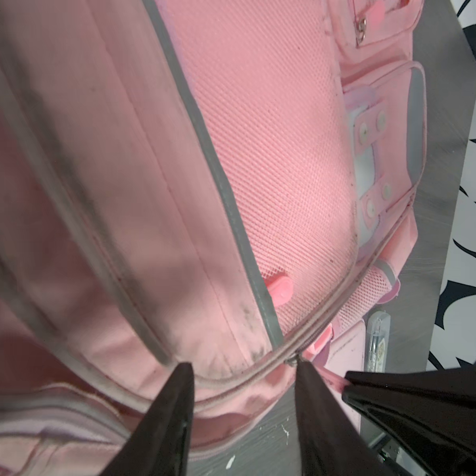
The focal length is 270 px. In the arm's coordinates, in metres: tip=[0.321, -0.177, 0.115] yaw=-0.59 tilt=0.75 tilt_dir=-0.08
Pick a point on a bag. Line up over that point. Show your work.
Bag: at (135, 179)
Where the gripper would land: (199, 349)
Offset right in the picture ≈ -0.022 m
Offset up in the picture ≈ 0.067 m
Picture right, in the arm's axes = (cos(yaw), sin(yaw)) = (cos(-0.59), sin(-0.59)) = (0.831, -0.556)
Picture up, in the arm's axes = (-sin(yaw), cos(yaw)) = (0.556, 0.831)
Move = offset right * picture right + offset up * picture up = -0.022 * (0.831, -0.556) + 0.067 * (0.556, 0.831) = (0.019, 0.068) m
Target = tip + move = (0.321, -0.177) + (0.019, 0.068) = (0.340, -0.109) m
Length of the move = sqrt(0.019^2 + 0.068^2) = 0.071 m
Lined up already (within 0.02 m)? 0.071 >= 0.02, so no
